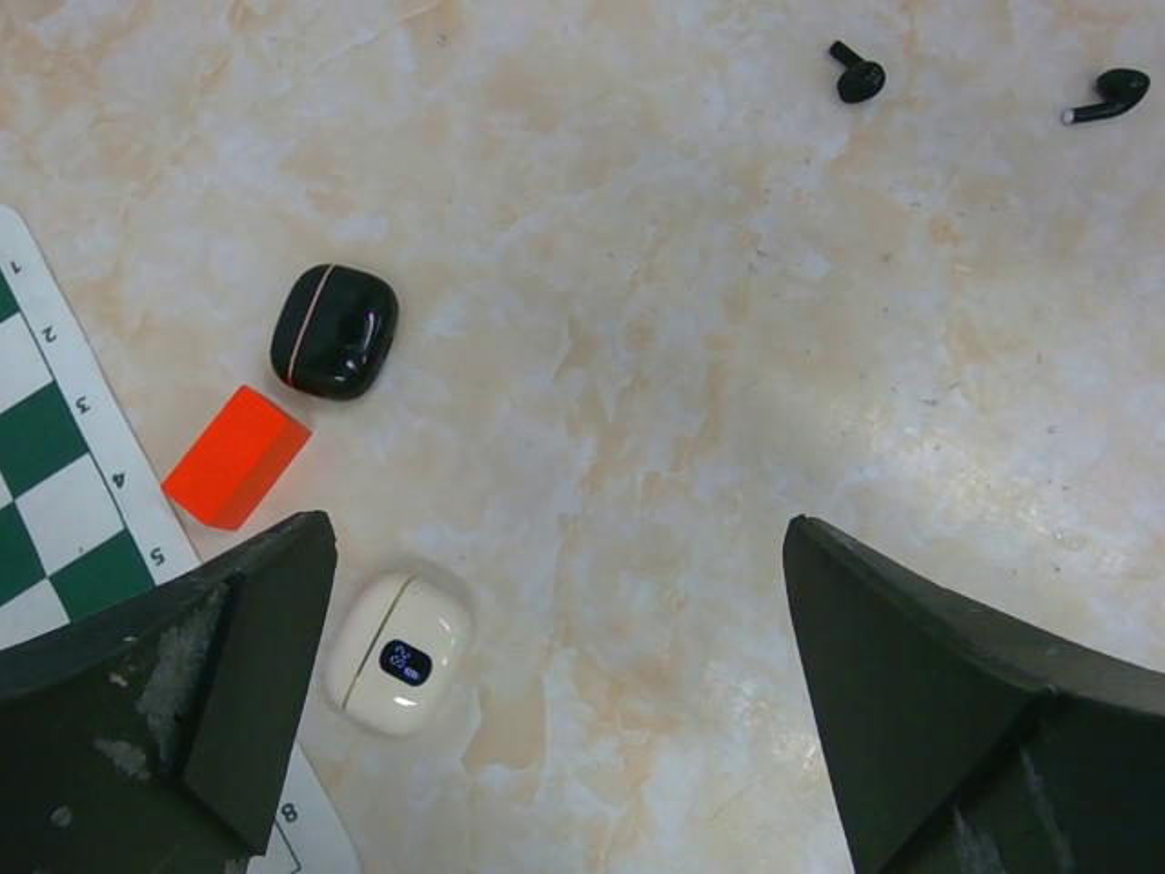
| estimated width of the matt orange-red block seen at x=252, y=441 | 32 mm |
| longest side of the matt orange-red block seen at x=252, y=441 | 50 mm |
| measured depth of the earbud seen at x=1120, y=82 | 316 mm |
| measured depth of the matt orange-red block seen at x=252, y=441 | 294 mm |
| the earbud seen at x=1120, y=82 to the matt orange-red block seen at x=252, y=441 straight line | 374 mm |
